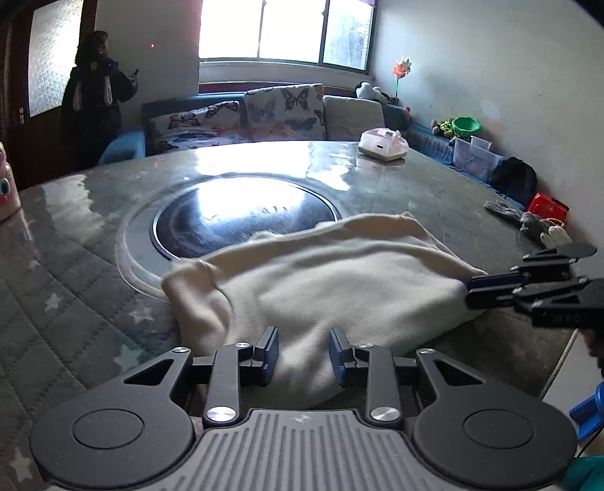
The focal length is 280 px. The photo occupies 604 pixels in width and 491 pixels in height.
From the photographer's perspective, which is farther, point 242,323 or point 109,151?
point 109,151

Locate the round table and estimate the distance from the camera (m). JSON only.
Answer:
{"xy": [68, 272], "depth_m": 0.216}

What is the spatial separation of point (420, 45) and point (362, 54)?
0.84 m

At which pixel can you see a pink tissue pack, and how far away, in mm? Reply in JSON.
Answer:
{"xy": [383, 145], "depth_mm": 586}

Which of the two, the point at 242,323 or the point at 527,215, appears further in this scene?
the point at 527,215

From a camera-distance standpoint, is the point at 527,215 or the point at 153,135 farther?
the point at 153,135

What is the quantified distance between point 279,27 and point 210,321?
10.186ft

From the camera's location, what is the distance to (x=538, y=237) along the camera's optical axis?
0.37 metres

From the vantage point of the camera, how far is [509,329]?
0.21 metres

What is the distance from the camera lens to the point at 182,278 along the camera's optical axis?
0.628 feet

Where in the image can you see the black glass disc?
(242,215)

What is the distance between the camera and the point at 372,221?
29.3cm

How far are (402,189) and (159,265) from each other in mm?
404

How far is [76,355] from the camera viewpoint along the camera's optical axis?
0.493ft

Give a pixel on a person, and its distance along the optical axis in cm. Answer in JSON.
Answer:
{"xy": [98, 102], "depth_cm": 97.7}

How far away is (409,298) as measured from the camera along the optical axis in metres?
0.20

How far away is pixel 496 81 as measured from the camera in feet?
4.97

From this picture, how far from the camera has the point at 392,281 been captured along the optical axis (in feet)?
0.72

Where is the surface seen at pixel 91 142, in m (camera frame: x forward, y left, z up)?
(1.060, 1.126, 0.653)

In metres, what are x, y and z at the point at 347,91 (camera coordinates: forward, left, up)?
(2.519, -0.463, 1.828)

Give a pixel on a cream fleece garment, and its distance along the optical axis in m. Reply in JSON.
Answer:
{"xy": [340, 280], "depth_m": 0.216}

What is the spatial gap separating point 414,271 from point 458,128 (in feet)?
7.45
